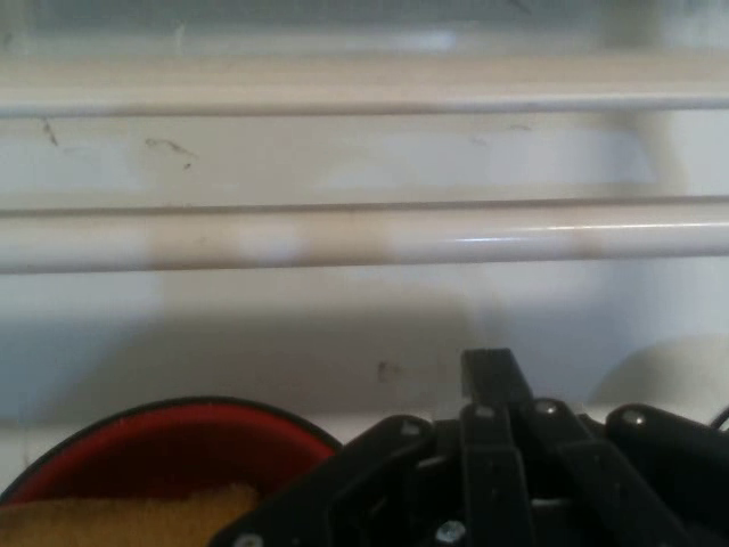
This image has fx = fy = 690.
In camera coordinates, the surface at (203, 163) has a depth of 13.9in.
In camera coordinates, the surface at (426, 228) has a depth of 8.0in.
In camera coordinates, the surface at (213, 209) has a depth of 8.1in.
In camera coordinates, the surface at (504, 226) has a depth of 8.0in.
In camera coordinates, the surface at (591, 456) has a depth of 4.5in.
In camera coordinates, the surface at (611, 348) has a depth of 12.6in.
